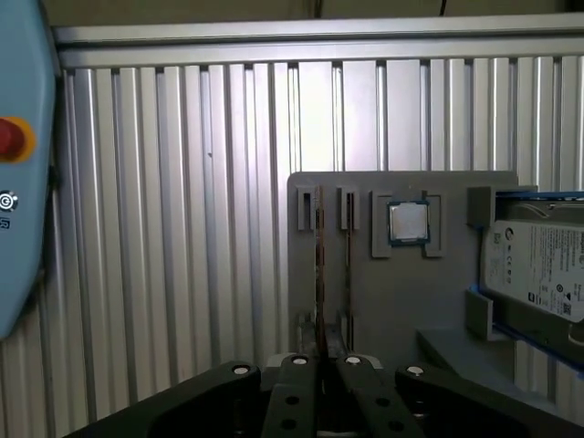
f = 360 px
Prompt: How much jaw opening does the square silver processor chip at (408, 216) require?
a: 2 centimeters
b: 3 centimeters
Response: b

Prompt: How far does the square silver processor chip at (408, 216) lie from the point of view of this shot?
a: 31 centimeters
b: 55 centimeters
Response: a

